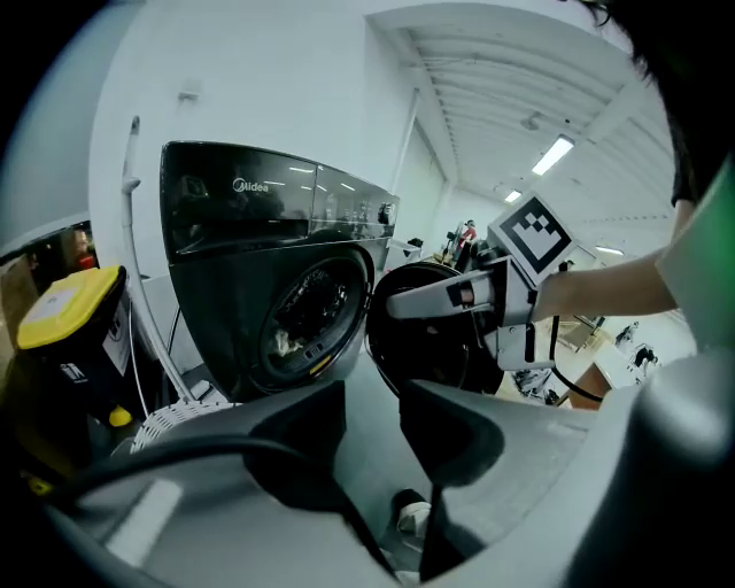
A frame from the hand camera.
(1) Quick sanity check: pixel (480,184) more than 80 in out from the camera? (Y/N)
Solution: Y
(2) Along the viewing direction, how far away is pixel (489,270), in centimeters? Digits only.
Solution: 13
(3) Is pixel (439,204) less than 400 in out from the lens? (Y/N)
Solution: Y
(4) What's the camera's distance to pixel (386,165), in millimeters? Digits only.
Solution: 1595
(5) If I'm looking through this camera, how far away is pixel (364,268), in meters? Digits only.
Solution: 0.53
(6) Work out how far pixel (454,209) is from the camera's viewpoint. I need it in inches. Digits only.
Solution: 191
